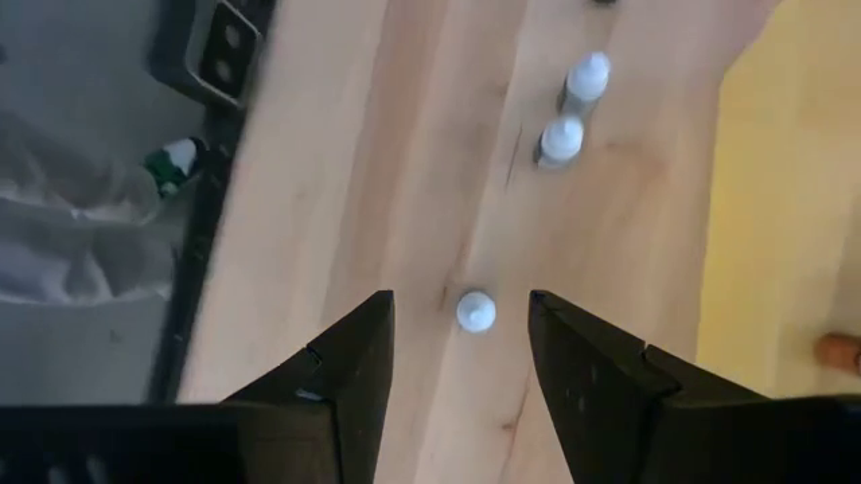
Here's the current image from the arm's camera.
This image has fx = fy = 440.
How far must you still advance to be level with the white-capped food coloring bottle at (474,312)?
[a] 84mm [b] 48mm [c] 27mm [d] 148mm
[a] 84mm

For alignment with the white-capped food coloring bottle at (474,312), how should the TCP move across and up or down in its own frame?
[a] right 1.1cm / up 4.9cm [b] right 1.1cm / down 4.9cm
[b] right 1.1cm / down 4.9cm

